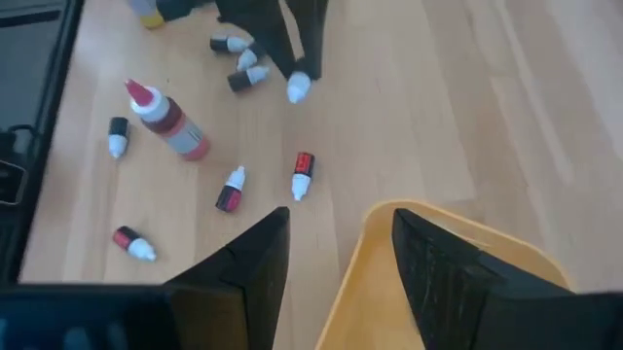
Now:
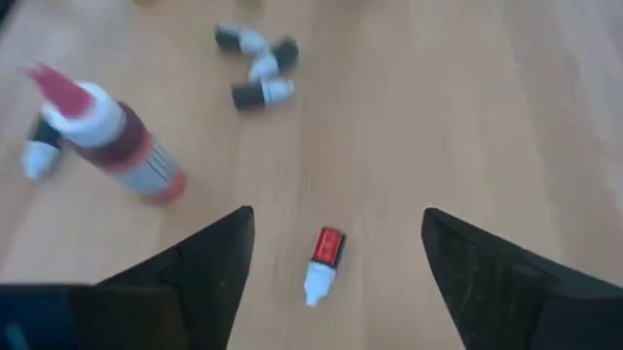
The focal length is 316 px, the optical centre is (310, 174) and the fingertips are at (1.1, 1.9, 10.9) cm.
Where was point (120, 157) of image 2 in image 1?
[169, 128]
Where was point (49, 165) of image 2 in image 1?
[122, 148]
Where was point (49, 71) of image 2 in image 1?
[131, 82]
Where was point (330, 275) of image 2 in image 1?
[306, 180]
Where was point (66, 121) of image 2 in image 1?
[140, 107]
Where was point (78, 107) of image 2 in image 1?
[146, 99]
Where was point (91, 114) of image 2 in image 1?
[153, 103]
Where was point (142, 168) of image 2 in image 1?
[184, 135]
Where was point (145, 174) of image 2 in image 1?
[185, 139]
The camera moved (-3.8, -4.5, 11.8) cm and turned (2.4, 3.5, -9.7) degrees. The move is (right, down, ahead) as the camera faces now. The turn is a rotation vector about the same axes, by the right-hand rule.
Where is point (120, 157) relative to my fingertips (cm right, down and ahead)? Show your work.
Same point in image 1: (169, 128)
Lens distortion: small
With the camera's turn undone = (169, 128) rotated by (-2.4, -3.5, 9.7) degrees = (155, 115)
Parallax in y = 115 - 157 = -42 px
Pixels from centre = 115 - 174 = -59 px
Depth = (focal length · move down - pixels from centre · move ahead) / parallax = (316 · (-4.5) - (-59) · 11.8) / (-42) = (-1422 - (-696.2)) / (-42) = -725.8 / (-42) = 17.3 cm
Right of the camera ≈ -10.6 cm
Down from the camera ≈ -1.0 cm
From the fingertips = (right, down, depth) - fingertips = (-10.6, -1.0, 17.3) - (1.1, 1.9, 10.9) = (-11.7, -2.9, 6.4) cm
Between the fingers? no
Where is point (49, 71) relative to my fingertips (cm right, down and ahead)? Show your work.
Same point in image 1: (131, 82)
Lens distortion: small
With the camera's turn undone = (131, 82) rotated by (-2.4, -3.5, 9.7) degrees = (125, 62)
Parallax in x = 125 - 49 = 76 px
Pixels from centre = 125 - 310 = -185 px
Depth = (focal length · move right - pixels from centre · move ahead) / parallax = (316 · (-3.8) - (-185) · 11.8) / 76 = (-1200.8 - (-2183)) / 76 = 982.2 / 76 = 12.9 cm
Right of the camera ≈ -10.8 cm
Down from the camera ≈ -4.3 cm
From the fingertips = (right, down, depth) - fingertips = (-10.8, -4.3, 12.9) - (1.1, 1.9, 10.9) = (-11.9, -6.2, 2.0) cm
Between the fingers? no
